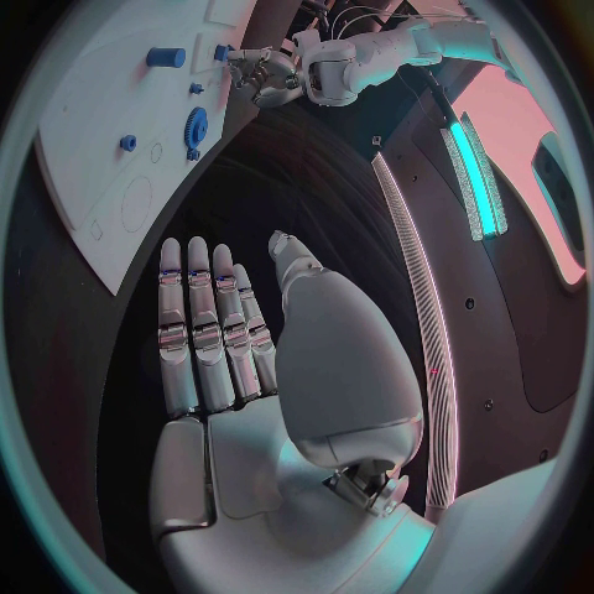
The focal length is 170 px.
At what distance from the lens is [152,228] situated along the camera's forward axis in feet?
0.744

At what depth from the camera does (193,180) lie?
1.068 ft

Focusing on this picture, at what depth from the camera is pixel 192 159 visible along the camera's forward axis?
0.235m

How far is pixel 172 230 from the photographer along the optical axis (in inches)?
11.45

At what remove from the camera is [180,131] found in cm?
17.4

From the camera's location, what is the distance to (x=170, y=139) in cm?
16.1
